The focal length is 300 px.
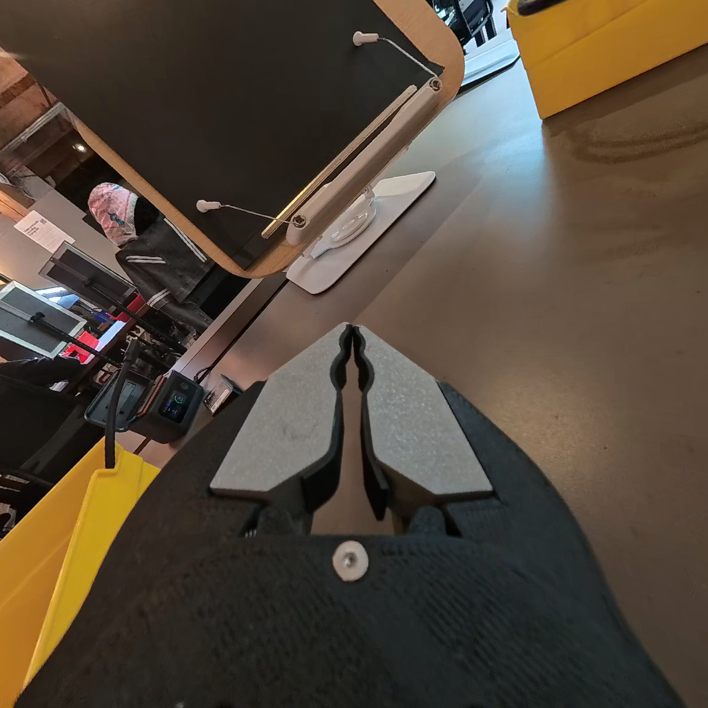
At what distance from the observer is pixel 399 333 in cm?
24.2

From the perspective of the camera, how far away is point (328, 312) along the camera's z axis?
333 millimetres

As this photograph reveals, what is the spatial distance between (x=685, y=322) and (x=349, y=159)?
0.920 feet

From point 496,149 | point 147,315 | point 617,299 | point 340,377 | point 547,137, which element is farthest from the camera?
point 147,315

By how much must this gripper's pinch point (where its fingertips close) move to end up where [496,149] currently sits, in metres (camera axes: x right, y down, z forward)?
(0.160, -0.213, 0.179)

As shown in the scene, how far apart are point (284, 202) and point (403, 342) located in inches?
6.95

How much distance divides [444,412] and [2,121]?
7.775 m

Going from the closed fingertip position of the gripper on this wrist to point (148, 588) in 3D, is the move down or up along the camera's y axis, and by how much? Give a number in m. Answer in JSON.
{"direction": "down", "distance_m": 0.054}

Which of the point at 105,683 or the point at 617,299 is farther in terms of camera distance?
the point at 617,299

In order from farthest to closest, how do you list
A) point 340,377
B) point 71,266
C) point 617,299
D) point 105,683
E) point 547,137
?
point 71,266, point 547,137, point 617,299, point 340,377, point 105,683

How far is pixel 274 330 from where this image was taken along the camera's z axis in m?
0.392

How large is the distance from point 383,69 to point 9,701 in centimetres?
58.2

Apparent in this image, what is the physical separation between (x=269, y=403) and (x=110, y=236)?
74.14 inches

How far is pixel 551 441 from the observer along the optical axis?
13.6 centimetres

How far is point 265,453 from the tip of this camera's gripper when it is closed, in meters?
0.091

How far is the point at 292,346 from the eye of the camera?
1.105 feet

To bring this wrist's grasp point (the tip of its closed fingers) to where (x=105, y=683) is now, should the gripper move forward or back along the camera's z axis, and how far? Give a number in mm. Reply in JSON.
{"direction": "back", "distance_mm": 114}

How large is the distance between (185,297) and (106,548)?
5.560ft

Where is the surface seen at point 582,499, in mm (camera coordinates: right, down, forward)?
(91, 58, 118)

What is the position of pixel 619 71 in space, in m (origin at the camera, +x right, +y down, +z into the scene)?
(0.232, -0.247, 0.260)

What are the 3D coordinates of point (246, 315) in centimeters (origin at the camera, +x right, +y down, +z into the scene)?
(-17.7, -6.4, 49.1)

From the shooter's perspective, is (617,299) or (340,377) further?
(617,299)

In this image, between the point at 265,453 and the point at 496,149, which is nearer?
the point at 265,453

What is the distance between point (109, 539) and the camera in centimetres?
13.6

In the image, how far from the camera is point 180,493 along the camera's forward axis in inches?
2.52

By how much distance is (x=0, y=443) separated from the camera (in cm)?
143.0

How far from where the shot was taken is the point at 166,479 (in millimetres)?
67
